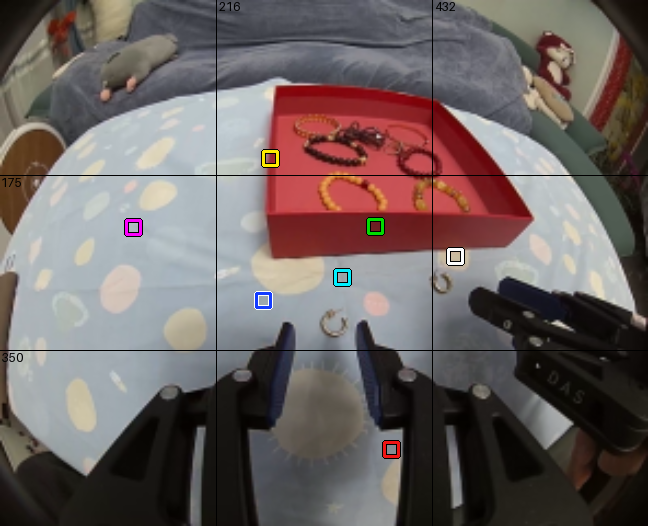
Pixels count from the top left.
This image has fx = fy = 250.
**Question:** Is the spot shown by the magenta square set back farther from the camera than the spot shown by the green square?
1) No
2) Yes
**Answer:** 2)

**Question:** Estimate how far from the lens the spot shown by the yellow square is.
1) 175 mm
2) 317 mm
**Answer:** 1)

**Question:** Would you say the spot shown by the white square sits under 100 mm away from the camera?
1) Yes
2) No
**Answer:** 2)

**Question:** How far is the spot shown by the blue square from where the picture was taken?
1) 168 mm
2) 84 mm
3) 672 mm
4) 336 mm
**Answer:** 1)

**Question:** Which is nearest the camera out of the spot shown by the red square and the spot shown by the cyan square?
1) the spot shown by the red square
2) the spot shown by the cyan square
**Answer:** 1)

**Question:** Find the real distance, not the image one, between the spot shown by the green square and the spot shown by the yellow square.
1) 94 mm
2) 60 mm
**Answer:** 1)

